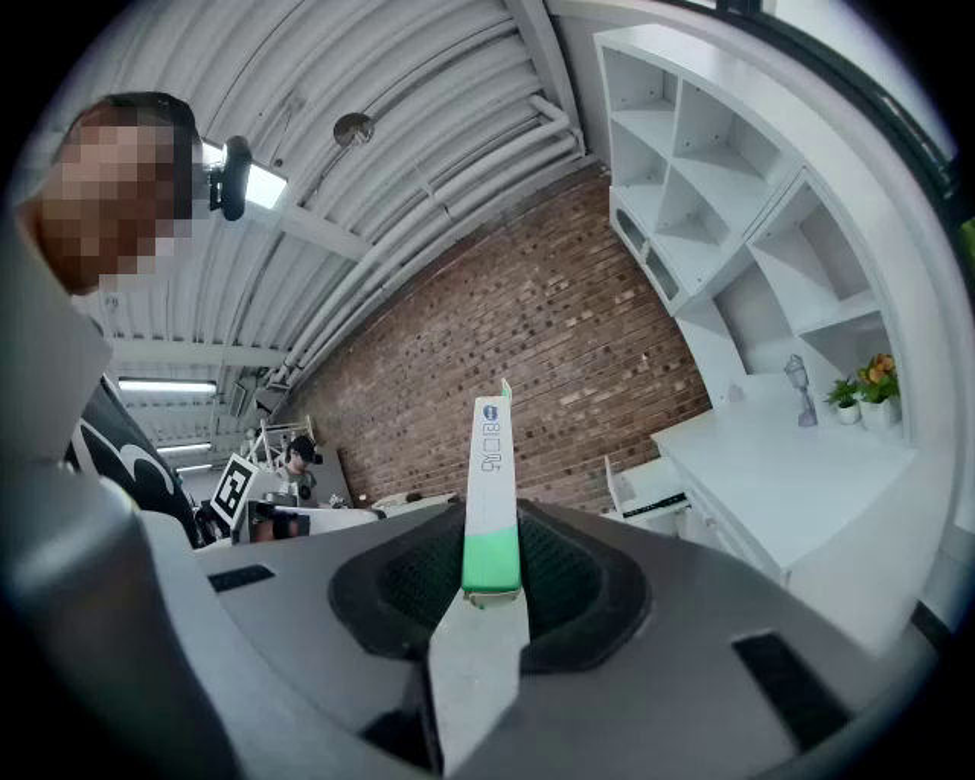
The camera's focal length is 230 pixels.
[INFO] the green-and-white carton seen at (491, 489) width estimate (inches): 0.9
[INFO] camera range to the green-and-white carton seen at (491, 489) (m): 0.107
